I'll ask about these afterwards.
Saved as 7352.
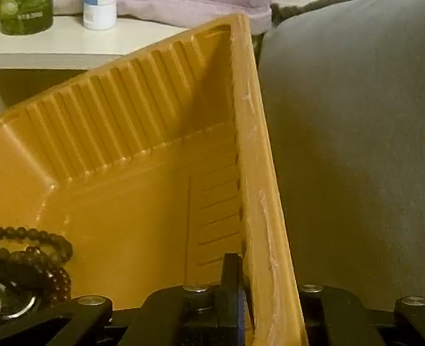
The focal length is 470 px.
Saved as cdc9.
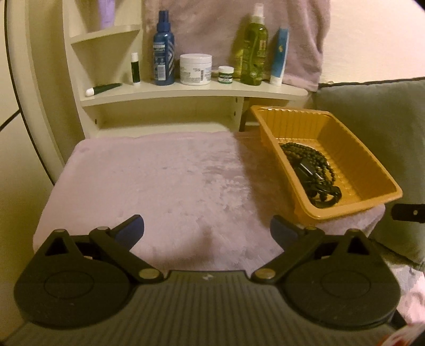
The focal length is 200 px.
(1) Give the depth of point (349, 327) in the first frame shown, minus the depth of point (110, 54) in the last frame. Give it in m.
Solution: -0.265 meters.
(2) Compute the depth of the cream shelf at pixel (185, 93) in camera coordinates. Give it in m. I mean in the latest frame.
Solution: 0.351 meters.
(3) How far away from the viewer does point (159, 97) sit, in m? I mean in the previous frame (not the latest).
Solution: 0.331 meters.
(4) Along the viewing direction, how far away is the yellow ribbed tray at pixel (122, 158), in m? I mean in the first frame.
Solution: 0.346 meters.
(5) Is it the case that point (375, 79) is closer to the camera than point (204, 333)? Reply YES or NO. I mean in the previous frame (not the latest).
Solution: NO.
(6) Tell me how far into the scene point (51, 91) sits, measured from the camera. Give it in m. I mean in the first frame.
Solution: 0.339 meters.
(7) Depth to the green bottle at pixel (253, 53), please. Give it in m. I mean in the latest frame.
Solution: 0.345 meters.
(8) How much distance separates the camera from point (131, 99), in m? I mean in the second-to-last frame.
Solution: 0.333 meters.
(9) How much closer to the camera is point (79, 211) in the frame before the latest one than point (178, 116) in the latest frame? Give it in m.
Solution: 0.174 meters.
